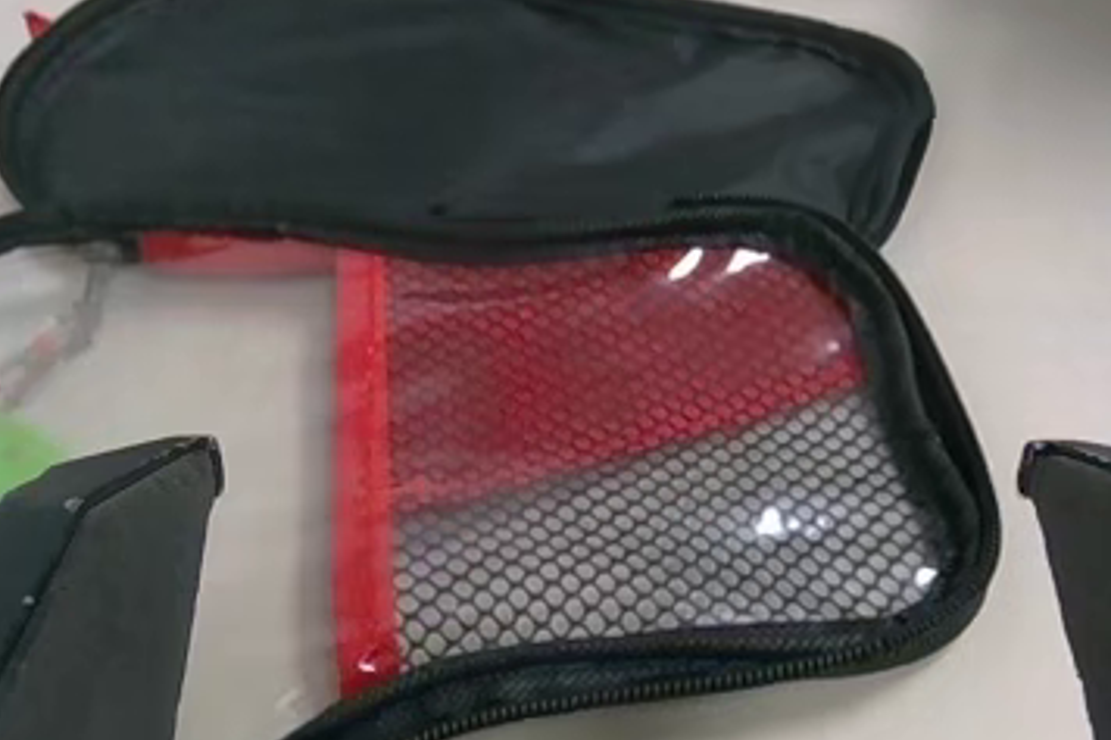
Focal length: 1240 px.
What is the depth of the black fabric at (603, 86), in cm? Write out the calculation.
True size ≈ 27.9 cm
Edge pixels: (12, 73), (929, 94)
Size in pixels = sqrt((929 - 12)^2 + (94 - 73)^2) = 917 px
Depth = focal length * true size / size in pixels = 1240 * 27.9 / 917 = 37.7 cm
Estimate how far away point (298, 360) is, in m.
0.285
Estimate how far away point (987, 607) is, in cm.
21.5
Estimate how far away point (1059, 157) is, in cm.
30.4
